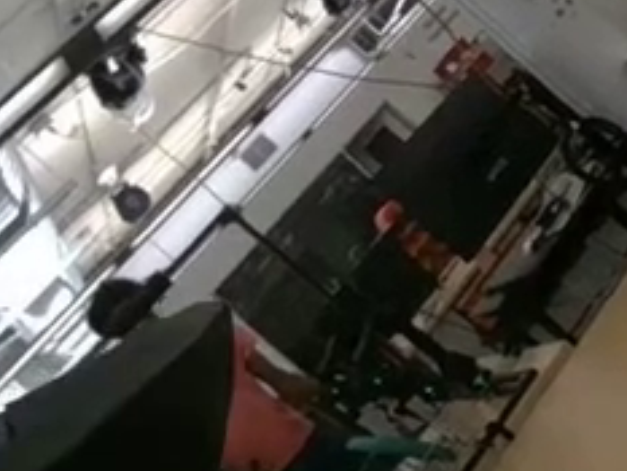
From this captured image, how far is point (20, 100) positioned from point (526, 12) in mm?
3723

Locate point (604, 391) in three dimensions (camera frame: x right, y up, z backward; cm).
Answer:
(68.0, -36.5, -198.8)

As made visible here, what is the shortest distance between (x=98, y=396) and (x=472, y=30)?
5.49 metres

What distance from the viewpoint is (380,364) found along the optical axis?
3.02 meters

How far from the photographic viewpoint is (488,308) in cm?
283.1

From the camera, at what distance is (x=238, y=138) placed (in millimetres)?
5022

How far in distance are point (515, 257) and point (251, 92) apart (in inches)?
107.03

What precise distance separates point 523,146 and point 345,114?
7.348ft

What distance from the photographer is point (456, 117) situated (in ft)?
9.54

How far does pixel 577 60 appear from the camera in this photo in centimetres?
537.3

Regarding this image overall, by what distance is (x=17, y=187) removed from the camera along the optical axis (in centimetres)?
384.3

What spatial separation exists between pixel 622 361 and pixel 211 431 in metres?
2.06

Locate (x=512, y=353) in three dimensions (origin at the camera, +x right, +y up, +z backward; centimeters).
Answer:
(63.9, -37.6, -274.5)

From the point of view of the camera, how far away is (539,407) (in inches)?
89.92

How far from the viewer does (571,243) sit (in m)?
2.73

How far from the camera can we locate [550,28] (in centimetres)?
536.1

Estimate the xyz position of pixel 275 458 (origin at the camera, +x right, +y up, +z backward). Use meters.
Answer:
(-0.108, -0.704, -2.843)
